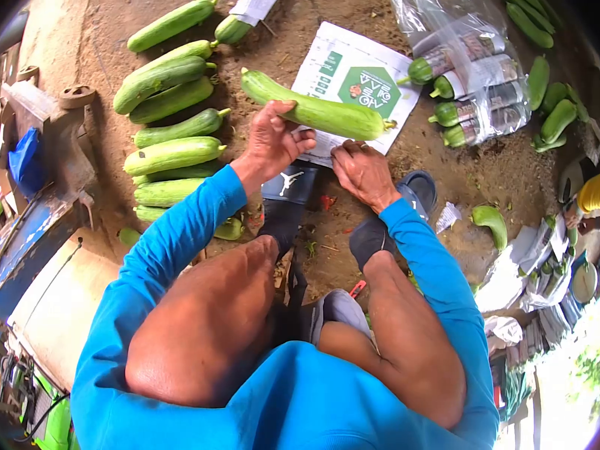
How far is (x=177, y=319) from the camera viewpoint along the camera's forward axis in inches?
5.70

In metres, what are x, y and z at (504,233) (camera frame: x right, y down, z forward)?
(0.587, 0.015, 0.462)

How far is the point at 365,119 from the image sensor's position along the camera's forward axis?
0.302 m

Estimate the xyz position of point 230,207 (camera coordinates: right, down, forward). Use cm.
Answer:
(-10.5, -2.6, 33.6)

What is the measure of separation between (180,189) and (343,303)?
1.447 feet

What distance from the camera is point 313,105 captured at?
30.8 cm

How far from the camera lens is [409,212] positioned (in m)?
0.373

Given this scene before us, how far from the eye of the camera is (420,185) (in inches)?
17.33

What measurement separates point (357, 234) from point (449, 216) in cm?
26.0

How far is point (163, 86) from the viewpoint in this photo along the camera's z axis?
319 mm

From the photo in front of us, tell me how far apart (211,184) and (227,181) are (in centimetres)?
2.4

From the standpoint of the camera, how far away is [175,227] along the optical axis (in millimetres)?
281

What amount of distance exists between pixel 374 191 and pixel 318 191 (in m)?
0.180

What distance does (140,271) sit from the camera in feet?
0.787

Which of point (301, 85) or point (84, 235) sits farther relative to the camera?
point (84, 235)

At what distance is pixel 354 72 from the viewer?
1.192ft

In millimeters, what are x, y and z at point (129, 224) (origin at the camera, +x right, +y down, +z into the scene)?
(-625, -11, 676)

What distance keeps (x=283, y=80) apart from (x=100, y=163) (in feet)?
2.140

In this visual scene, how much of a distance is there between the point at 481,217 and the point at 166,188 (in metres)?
0.756
